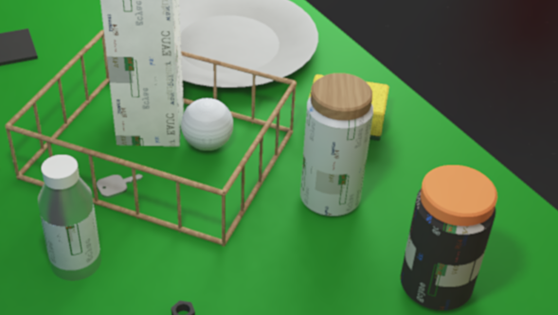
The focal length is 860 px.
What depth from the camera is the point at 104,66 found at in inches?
41.52

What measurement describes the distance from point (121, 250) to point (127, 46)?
0.667 ft

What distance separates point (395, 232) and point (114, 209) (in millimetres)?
285

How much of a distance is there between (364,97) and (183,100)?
28.1cm

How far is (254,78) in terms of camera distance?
0.941 m

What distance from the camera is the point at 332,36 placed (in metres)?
1.125

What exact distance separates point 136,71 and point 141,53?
0.023 m

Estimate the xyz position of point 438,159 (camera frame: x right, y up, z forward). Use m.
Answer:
(0.176, -0.002, 0.950)

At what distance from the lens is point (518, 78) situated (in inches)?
83.61

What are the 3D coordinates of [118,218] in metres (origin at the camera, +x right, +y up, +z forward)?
(-0.162, -0.061, 0.863)

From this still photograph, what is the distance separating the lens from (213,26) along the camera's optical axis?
1.125 m

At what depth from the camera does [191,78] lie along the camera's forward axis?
101.4 centimetres

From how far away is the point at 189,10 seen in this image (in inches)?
44.83

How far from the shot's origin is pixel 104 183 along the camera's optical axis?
0.895 m
